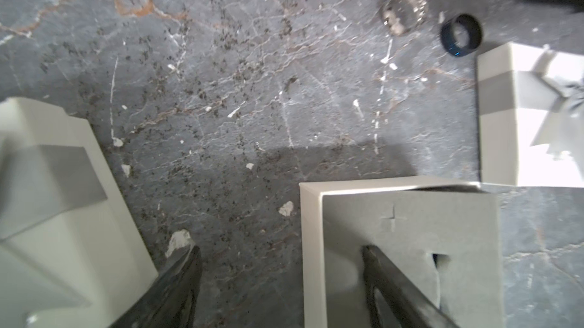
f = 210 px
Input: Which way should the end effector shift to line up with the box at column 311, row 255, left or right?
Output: The box at column 311, row 255? right.
